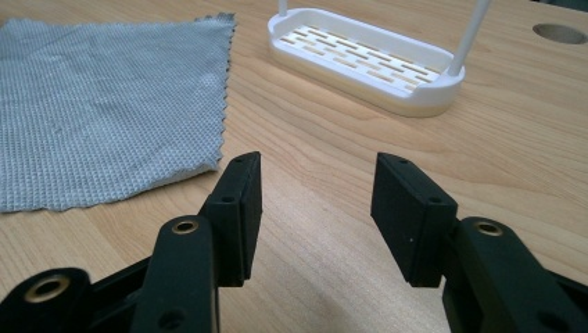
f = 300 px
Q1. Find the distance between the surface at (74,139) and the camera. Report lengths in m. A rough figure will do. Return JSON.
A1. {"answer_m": 0.20}

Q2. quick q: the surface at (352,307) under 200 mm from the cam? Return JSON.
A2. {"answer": true}

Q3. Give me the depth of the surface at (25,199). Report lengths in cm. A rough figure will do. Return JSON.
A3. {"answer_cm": 17}

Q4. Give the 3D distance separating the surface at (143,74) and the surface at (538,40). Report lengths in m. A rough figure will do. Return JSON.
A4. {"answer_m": 0.38}

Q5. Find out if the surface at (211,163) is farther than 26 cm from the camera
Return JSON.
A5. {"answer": false}

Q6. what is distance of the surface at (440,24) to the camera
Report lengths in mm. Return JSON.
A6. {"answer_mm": 326}

